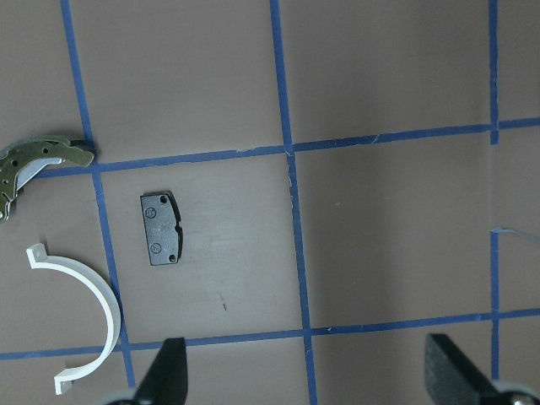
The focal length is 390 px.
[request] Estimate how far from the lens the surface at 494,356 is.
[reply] 50.6 centimetres
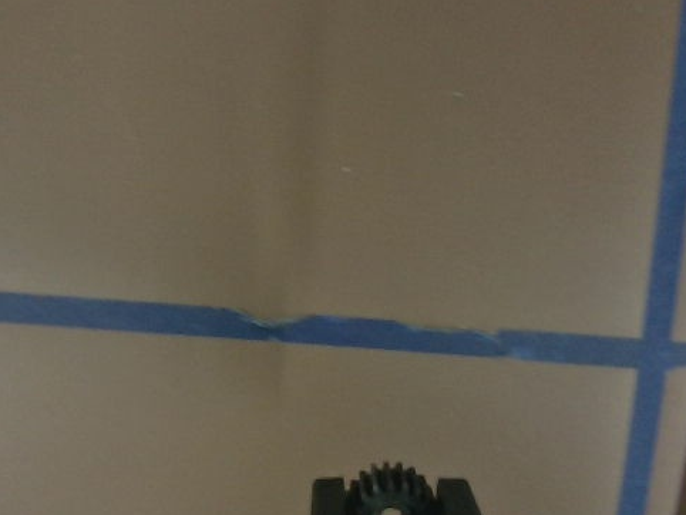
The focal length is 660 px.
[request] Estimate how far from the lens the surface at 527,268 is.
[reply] 21.0 centimetres
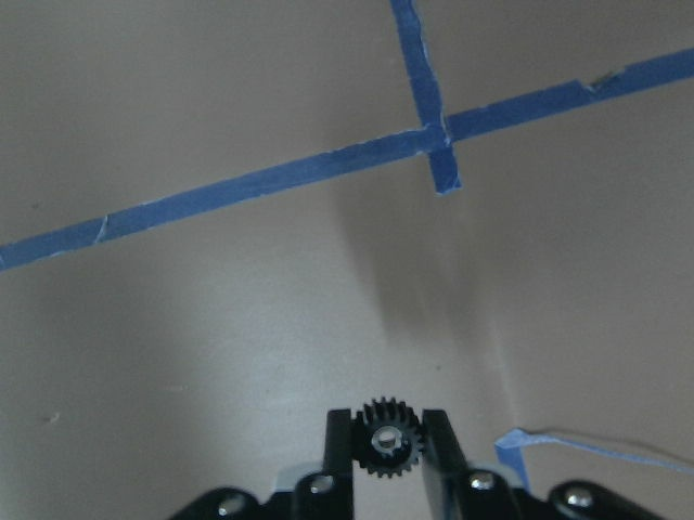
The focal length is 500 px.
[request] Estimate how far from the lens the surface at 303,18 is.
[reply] 18.6 centimetres
